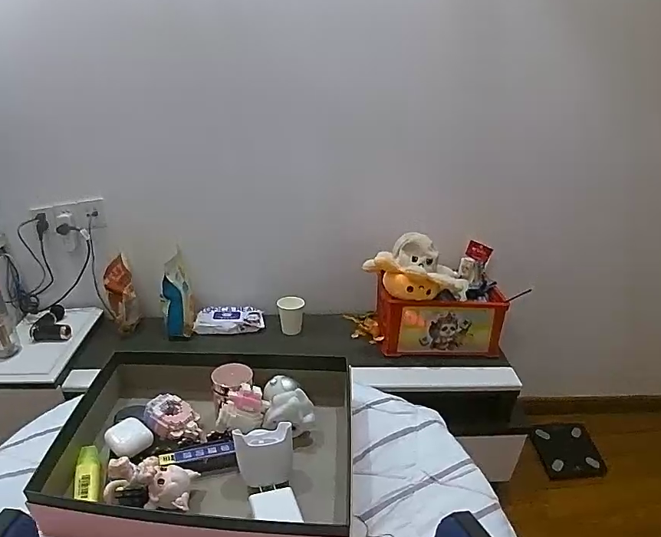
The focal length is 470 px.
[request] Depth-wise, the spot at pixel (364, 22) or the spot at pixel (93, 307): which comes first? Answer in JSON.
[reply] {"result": "spot at pixel (364, 22)"}
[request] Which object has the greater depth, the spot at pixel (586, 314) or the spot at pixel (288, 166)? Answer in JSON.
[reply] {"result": "spot at pixel (586, 314)"}
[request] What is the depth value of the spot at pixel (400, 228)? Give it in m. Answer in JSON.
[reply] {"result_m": 1.3}
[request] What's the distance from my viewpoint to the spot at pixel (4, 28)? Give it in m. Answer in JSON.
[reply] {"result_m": 1.0}
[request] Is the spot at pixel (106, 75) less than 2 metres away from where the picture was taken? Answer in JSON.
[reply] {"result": true}
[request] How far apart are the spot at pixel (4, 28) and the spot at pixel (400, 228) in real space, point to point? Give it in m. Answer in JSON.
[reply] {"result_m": 1.3}
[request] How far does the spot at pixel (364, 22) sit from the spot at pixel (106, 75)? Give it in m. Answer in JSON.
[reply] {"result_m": 0.7}
